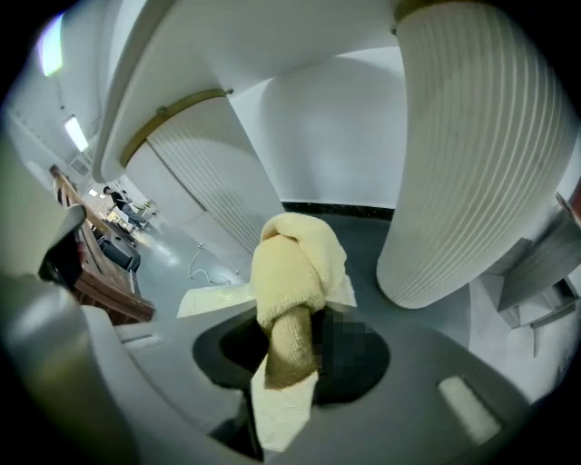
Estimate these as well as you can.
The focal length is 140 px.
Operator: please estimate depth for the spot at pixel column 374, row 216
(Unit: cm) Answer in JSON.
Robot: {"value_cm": 69.3}
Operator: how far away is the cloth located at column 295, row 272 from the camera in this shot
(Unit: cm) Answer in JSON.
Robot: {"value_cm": 8.7}
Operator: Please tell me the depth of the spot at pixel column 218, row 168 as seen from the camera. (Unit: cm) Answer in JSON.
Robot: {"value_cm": 30.4}
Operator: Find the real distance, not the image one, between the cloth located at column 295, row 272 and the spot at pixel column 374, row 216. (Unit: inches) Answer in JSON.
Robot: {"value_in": 30.5}
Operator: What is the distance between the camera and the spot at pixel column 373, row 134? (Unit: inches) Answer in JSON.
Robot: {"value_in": 15.8}
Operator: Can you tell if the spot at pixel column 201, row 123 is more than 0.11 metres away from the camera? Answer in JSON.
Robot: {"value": true}
